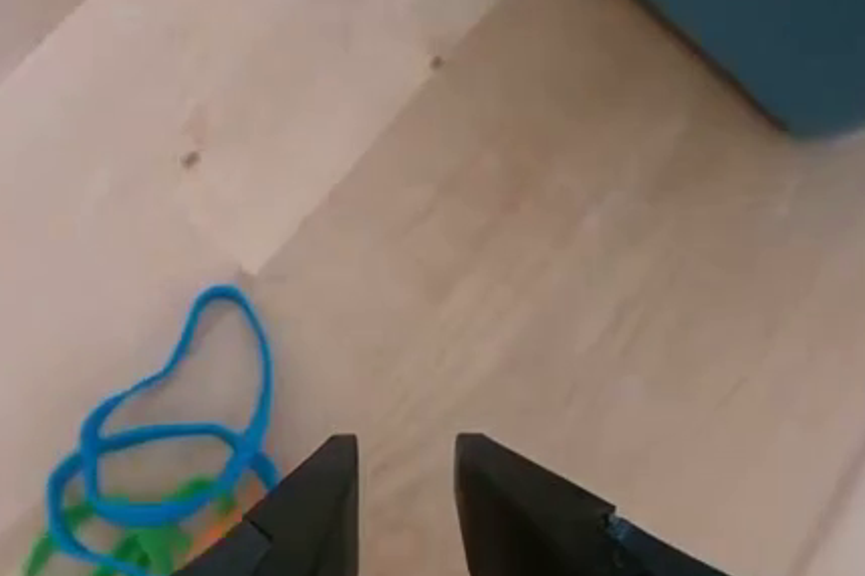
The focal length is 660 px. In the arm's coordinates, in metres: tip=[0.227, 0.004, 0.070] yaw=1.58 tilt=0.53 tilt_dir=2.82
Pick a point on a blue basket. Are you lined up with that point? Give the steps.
Blue basket: pixel (843, 57)
Going straight down, the gripper lands at: (328, 467)
Gap right in the picture ≈ 0.141 m
Gap up in the picture ≈ 0.115 m
Picture right, in the arm's axes = (cos(yaw), sin(yaw)) = (cos(1.58), sin(1.58)) = (-0.009, 1.000)
Picture up, in the arm's axes = (-sin(yaw), cos(yaw)) = (-1.000, -0.009)
Move = gap right · picture right + gap up · picture up = 0.141 · (-0.009, 1.000) + 0.115 · (-1.000, -0.009) = (-0.116, 0.140) m
Target = tip + move = (0.227, 0.004) + (-0.116, 0.140) = (0.111, 0.144) m
Length of the move = √((-0.116)² + 0.140²) = 0.182 m
Lined up (within 0.02 m)? 0.182 ≥ 0.02, so no
